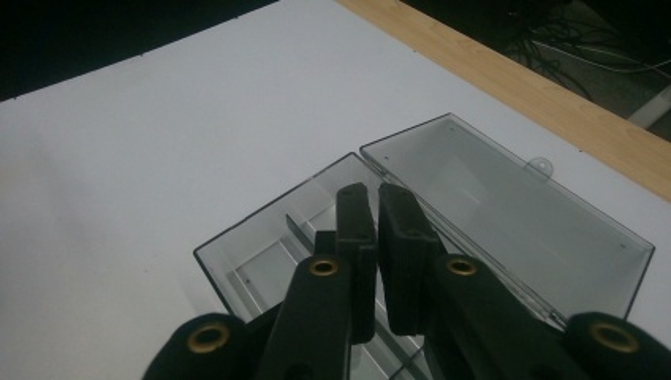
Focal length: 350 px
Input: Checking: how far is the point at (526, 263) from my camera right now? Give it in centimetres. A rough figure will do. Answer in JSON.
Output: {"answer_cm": 24}
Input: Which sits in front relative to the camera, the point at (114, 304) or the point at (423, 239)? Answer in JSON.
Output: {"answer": "point at (423, 239)"}
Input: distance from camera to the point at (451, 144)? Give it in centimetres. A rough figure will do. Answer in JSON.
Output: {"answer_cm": 31}
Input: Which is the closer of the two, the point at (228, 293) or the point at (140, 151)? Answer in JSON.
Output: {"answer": "point at (228, 293)"}
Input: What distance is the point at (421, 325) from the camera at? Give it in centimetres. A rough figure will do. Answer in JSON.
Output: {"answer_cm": 8}
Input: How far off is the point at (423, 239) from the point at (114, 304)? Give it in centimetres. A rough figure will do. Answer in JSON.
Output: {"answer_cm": 24}
